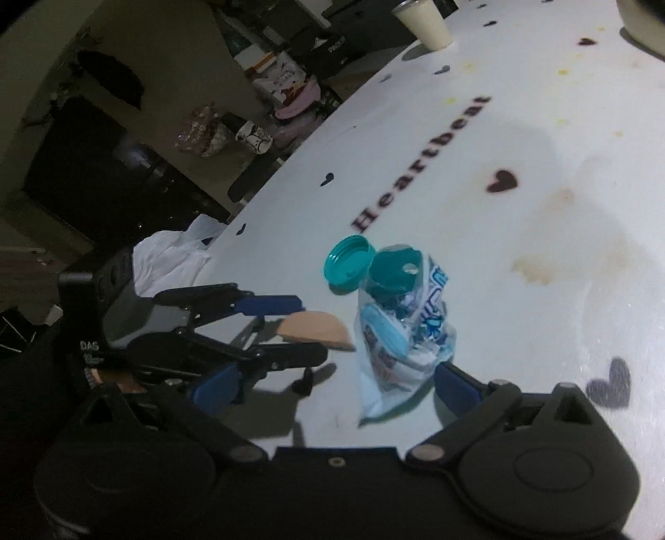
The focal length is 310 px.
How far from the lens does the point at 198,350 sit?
0.627 feet

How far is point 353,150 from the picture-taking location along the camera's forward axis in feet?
1.33

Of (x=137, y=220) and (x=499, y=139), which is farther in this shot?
(x=137, y=220)

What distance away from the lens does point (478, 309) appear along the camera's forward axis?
18.5 cm

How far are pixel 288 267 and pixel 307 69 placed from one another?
2.16 meters

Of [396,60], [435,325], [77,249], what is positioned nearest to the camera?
[435,325]

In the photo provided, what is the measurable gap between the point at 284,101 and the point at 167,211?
61.34 inches

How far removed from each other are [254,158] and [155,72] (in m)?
1.17

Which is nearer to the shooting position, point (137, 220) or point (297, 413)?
point (297, 413)

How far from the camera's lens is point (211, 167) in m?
2.28

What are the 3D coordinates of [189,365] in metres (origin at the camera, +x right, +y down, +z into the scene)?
(-0.097, 0.050, 0.177)

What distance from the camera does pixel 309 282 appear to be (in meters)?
0.32

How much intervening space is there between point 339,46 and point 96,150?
7.510 feet

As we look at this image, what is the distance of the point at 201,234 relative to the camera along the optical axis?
623 mm

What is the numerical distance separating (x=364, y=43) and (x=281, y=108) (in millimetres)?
855

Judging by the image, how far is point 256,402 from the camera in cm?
28.4

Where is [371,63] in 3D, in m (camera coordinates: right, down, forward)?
(0.163, -1.183, 1.306)

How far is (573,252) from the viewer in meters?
0.15

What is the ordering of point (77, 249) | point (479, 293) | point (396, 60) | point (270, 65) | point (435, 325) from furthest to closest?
point (77, 249)
point (270, 65)
point (396, 60)
point (479, 293)
point (435, 325)

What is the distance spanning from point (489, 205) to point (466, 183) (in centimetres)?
3.8

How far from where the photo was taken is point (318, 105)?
6.739ft

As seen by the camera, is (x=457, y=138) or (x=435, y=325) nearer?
(x=435, y=325)

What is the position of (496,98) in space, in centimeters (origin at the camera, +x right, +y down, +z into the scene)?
(17.3, -21.2, 26.4)
